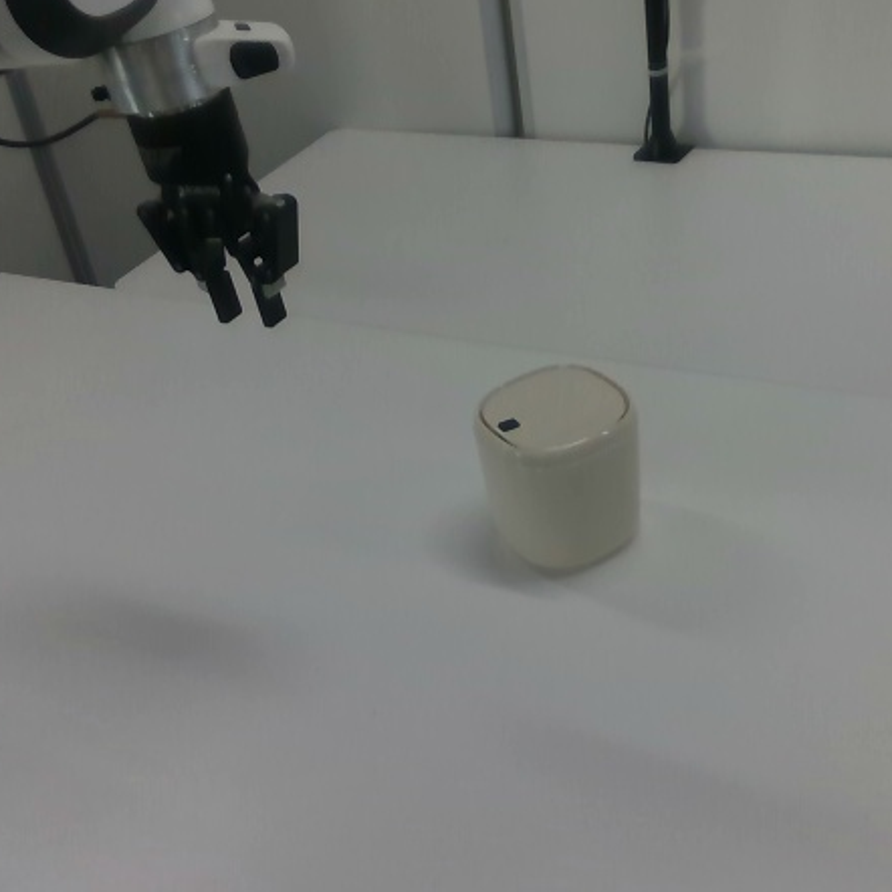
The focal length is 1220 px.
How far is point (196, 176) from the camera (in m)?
0.86
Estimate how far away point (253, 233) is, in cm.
91.9
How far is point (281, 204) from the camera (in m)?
0.87
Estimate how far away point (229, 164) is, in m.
0.87
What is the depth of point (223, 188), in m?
0.88
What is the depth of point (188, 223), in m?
0.90
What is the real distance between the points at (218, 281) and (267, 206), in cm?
10.6
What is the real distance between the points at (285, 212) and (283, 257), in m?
0.04
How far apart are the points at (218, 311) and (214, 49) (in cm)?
21.2
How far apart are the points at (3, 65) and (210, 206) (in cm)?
17.2
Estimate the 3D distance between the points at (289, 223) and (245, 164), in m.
0.05
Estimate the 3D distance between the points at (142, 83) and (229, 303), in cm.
19.7
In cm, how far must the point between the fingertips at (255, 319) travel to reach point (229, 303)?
2.5
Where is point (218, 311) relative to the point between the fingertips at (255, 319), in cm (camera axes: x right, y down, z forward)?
-2.8, -0.6, -0.2
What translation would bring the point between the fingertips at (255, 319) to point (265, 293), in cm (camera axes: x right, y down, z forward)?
1.4, -1.7, -3.3
